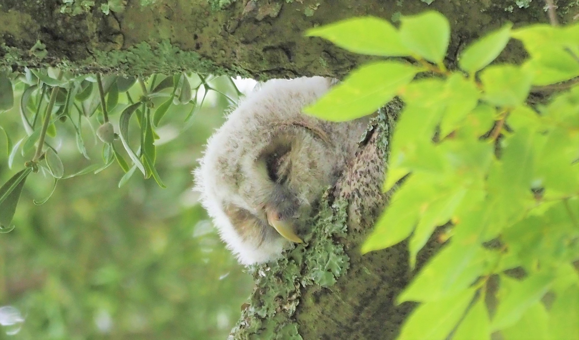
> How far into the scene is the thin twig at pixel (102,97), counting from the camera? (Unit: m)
about 0.383 meters
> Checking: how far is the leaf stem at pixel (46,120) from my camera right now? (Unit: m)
about 0.377 meters
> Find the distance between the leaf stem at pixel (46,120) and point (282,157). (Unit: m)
about 0.125 meters
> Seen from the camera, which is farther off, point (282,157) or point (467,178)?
point (282,157)
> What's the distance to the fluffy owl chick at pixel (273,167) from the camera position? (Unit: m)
about 0.417 meters
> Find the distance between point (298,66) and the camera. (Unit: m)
about 0.311 meters
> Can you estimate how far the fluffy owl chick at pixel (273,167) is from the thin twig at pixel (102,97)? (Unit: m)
about 0.098 meters
